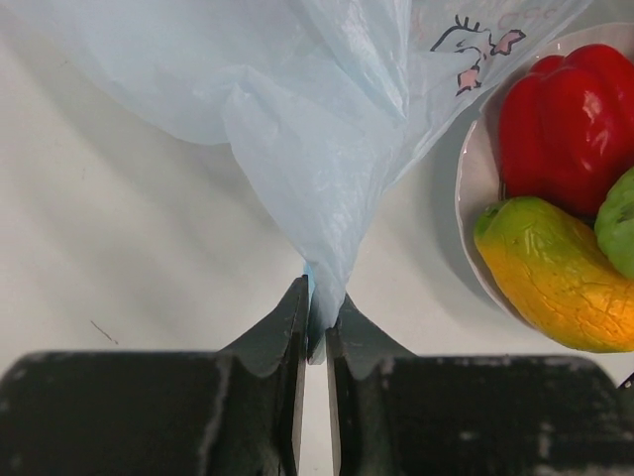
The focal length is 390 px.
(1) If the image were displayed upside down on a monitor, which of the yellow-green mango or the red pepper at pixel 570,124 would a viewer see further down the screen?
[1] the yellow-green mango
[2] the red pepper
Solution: [2] the red pepper
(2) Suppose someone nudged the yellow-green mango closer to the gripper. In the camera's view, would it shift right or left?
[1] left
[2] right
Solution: [1] left
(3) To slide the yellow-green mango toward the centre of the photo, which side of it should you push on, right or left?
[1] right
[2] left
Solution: [1] right
